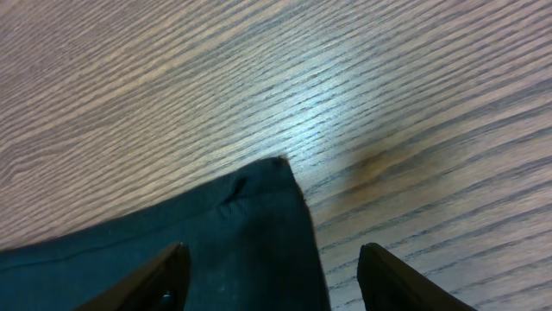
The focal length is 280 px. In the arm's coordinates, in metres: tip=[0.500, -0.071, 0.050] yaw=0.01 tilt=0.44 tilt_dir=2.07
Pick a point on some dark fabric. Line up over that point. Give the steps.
Dark fabric: pixel (238, 219)
Spot straight below the gripper: (296, 215)
Gap right in the image ≈ -0.033 m
Gap up in the image ≈ -0.005 m
Image right, in the arm's axes = (cos(yaw), sin(yaw)) = (cos(0.01), sin(0.01)) = (1.000, 0.010)
Image up, in the arm's axes = (-sin(yaw), cos(yaw)) = (-0.010, 1.000)
Move = gap right × image right + gap up × image up = -0.033 × (1.000, 0.010) + (-0.005) × (-0.010, 1.000) = (-0.033, -0.005) m
Target = tip + move = (0.500, -0.071) + (-0.033, -0.005) = (0.467, -0.076) m
Distance to move = √((-0.033)² + (-0.005)²) = 0.033 m
Already lined up (within 0.02 m)? 0.033 ≥ 0.02, so no
